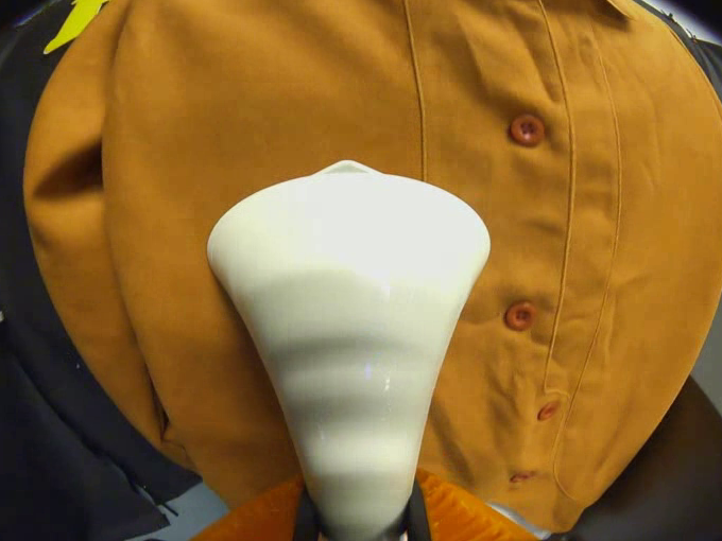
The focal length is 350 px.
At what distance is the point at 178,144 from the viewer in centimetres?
10.5

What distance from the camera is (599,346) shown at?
15.9 centimetres

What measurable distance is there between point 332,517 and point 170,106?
0.18m

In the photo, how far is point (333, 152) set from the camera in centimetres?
11.4

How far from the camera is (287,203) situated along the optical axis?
112 mm

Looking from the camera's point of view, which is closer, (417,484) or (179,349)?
(417,484)

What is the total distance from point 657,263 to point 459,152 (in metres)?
0.14

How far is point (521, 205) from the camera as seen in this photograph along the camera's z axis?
0.12m

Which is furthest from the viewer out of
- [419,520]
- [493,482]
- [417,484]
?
[493,482]

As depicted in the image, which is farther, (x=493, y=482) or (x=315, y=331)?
(x=493, y=482)

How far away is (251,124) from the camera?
10.7cm

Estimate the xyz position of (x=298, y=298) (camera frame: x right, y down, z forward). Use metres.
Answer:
(-0.019, 0.010, 0.105)

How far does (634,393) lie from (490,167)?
20.8 centimetres

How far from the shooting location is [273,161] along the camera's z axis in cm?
11.2

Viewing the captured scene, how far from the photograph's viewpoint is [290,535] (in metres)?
0.07

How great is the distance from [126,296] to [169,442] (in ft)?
0.38

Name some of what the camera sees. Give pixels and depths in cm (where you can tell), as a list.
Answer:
- mustard-brown button shirt (271, 120): 10.7 cm
- white garment steamer (351, 333)

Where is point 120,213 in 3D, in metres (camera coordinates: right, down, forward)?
(-0.092, -0.030, 0.111)
